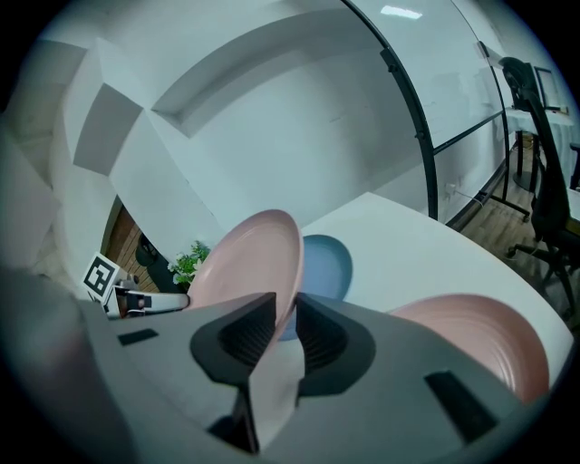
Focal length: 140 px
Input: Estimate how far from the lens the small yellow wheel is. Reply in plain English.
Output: I can't tell, because I don't see any small yellow wheel.
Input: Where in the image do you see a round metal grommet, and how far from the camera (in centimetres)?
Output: I don't see the round metal grommet anywhere in the frame.
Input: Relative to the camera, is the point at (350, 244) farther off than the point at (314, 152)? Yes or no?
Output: no
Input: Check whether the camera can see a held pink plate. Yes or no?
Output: yes
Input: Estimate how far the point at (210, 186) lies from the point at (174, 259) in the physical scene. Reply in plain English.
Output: It comes to 39.1 cm.
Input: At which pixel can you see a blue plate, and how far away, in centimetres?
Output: (326, 266), 27.0 cm
